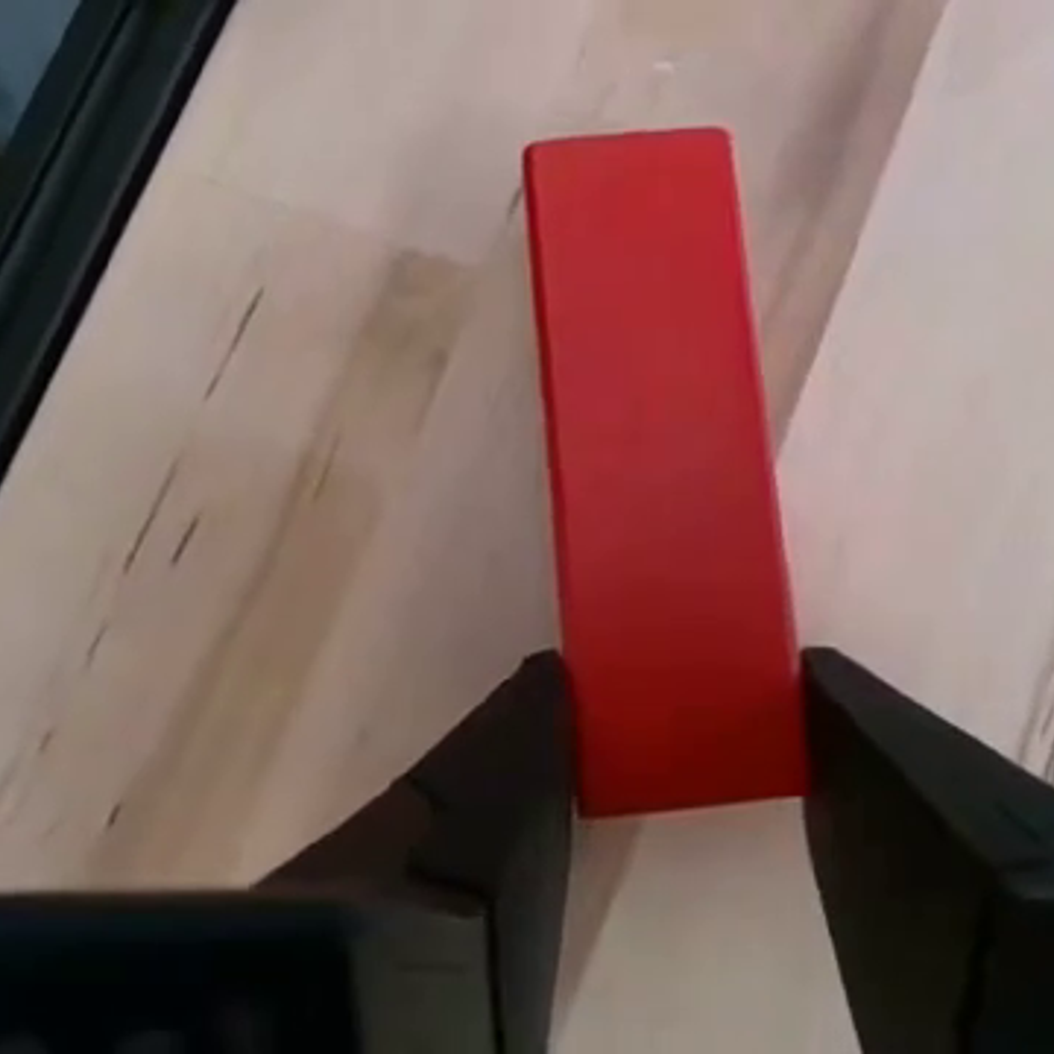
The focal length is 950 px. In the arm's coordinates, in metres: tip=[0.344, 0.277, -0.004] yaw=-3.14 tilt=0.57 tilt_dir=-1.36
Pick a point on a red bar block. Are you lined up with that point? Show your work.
Red bar block: at (666, 496)
Going straight down, the gripper lands at: (688, 692)
Gap right in the image ~ -0.002 m
Gap up in the image ~ 0.020 m
Image right, in the arm's axes = (cos(yaw), sin(yaw)) = (cos(-3.14), sin(-3.14)) = (-1.000, -0.002)
Image up, in the arm's axes = (-sin(yaw), cos(yaw)) = (0.002, -1.000)
Move = gap right * image right + gap up * image up = -0.002 * (-1.000, -0.002) + 0.020 * (0.002, -1.000) = (0.002, -0.020) m
New position = tip + move = (0.344, 0.277) + (0.002, -0.020) = (0.346, 0.257) m
Distance to move = sqrt(0.002**2 + (-0.020)**2) = 0.02010 m
Lined up (within 0.02 m)? 0.02010 >= 0.02, so no
